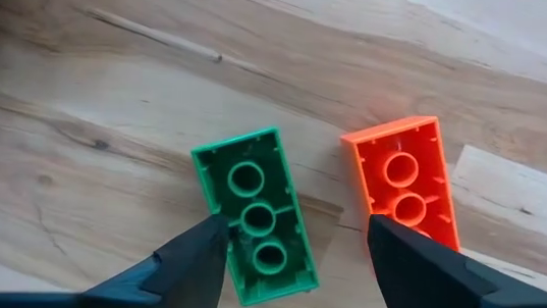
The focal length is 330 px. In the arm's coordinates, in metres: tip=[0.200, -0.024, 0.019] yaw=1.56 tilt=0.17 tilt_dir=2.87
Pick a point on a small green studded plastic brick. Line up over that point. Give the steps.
Small green studded plastic brick: at (254, 212)
Going straight down, the gripper lands at: (297, 214)
Error right in the image ≈ -0.016 m
Error up in the image ≈ 0.000 m
Image right, in the arm's axes = (cos(yaw), sin(yaw)) = (cos(1.56), sin(1.56)) = (0.011, 1.000)
Image up, in the arm's axes = (-sin(yaw), cos(yaw)) = (-1.000, 0.011)
Move = error right × image right + error up × image up = -0.016 × (0.011, 1.000) + 0.000 × (-1.000, 0.011) = (0.000, -0.016) m
New position = tip + move = (0.200, -0.024) + (0.000, -0.016) = (0.200, -0.040) m
Distance to move = √(0.000² + (-0.016)²) = 0.016 m
Lined up already (within 0.02 m)? 0.016 < 0.02, so yes
